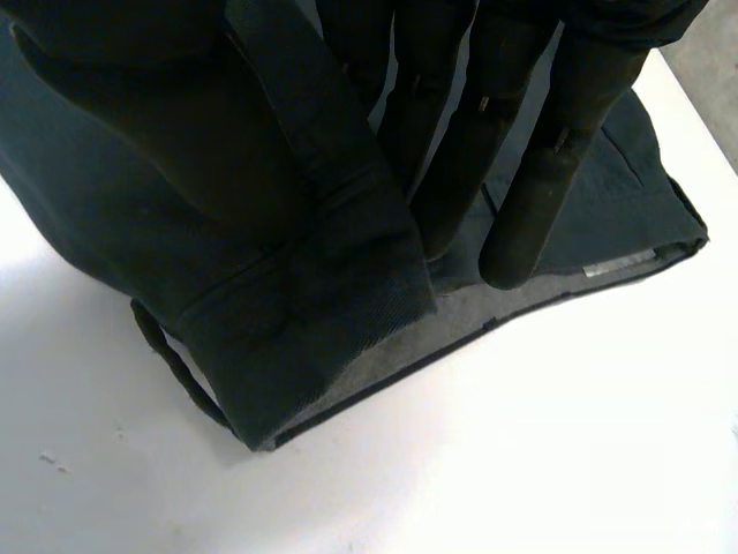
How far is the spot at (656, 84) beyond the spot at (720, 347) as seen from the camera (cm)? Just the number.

22.6

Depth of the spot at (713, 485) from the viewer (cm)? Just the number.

26.5

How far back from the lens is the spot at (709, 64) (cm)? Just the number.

58.1

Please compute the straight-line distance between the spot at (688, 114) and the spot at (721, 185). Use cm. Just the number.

11.1

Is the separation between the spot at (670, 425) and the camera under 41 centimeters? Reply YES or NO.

YES

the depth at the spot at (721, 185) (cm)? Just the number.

53.1

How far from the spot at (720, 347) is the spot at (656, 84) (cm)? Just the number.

38.2

